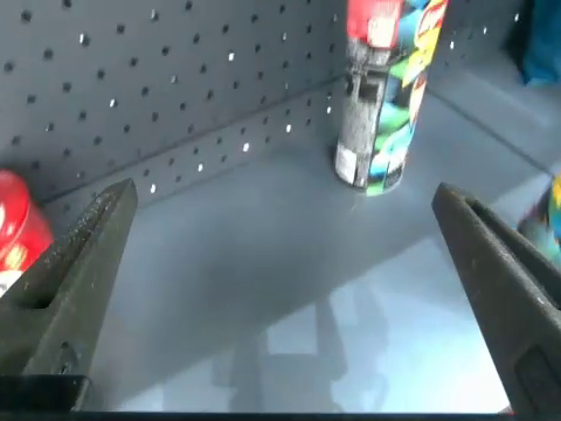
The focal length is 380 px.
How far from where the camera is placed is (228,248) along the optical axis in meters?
0.32

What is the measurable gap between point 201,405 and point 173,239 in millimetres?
137

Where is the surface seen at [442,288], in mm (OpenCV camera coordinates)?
(123, 59, 296)

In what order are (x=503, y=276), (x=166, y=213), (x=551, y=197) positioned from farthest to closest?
(x=166, y=213), (x=551, y=197), (x=503, y=276)

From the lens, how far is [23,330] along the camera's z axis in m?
0.07

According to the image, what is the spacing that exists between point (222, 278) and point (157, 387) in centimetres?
9.1

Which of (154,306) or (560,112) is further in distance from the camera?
(560,112)

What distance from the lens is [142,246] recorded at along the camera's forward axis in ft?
1.06

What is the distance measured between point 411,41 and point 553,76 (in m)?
0.30

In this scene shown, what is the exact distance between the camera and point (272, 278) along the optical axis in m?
0.30

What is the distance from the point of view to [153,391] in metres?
0.25

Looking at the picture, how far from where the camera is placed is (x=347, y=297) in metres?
0.29

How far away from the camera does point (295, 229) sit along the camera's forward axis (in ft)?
1.08

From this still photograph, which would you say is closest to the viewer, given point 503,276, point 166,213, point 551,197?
point 503,276

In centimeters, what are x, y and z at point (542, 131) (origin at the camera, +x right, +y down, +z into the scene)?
(26.8, -8.1, 40.5)

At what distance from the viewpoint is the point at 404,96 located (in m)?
0.29

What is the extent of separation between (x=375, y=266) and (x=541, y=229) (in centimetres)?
11.2

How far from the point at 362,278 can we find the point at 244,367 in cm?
11.2

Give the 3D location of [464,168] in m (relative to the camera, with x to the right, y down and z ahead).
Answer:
(0.175, -0.039, 0.374)

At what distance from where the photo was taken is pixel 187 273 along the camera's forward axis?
1.003 ft

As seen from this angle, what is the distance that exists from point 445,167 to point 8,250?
0.36 metres

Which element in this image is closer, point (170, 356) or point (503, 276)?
point (503, 276)
